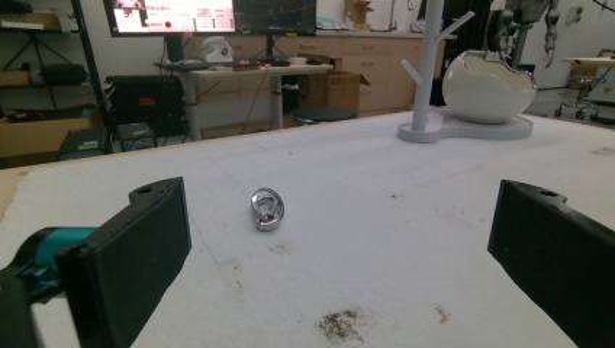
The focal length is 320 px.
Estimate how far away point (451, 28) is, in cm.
39.4
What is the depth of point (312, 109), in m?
1.579
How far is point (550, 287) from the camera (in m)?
0.072
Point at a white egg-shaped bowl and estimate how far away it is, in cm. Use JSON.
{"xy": [488, 90], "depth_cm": 46.3}
